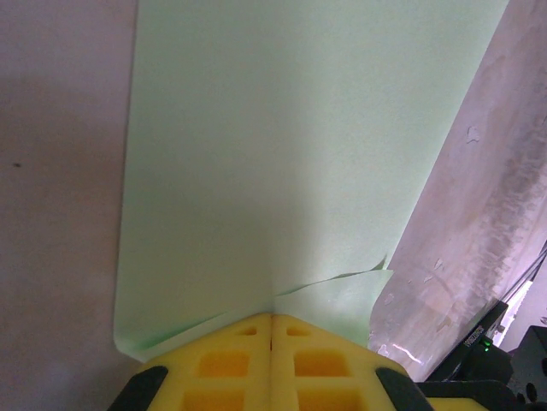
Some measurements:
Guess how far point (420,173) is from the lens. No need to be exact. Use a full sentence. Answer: The distance between the camera and point (420,173) comes out to 5in.
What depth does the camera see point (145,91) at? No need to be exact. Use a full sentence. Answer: As far as I can tell, point (145,91) is 2in from the camera.
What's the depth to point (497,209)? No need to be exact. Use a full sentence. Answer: Point (497,209) appears at a camera distance of 9in.
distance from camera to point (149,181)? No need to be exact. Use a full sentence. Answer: Point (149,181) is at a depth of 2in.
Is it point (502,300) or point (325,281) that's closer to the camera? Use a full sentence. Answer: Depth-wise, of point (502,300) and point (325,281), the nearer is point (325,281).
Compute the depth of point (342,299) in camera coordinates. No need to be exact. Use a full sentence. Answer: The picture puts point (342,299) at a depth of 5in.
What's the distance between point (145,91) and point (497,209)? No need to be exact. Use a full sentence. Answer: The distance of point (145,91) from point (497,209) is about 9in.
